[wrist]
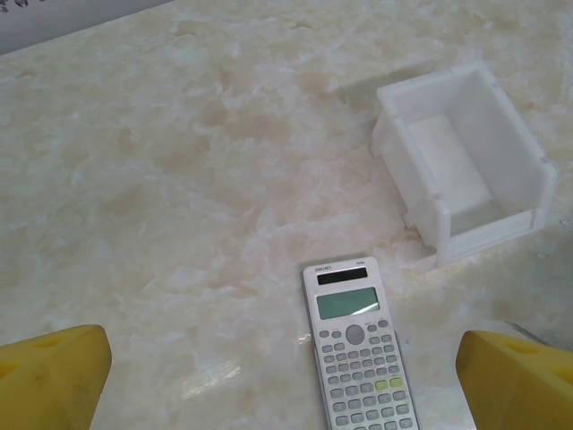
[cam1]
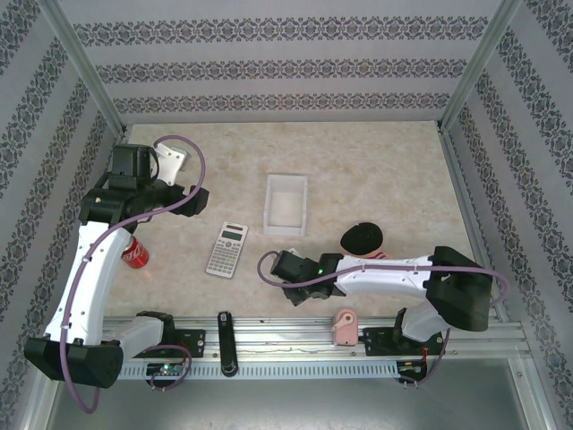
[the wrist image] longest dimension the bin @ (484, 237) 18.5 cm.
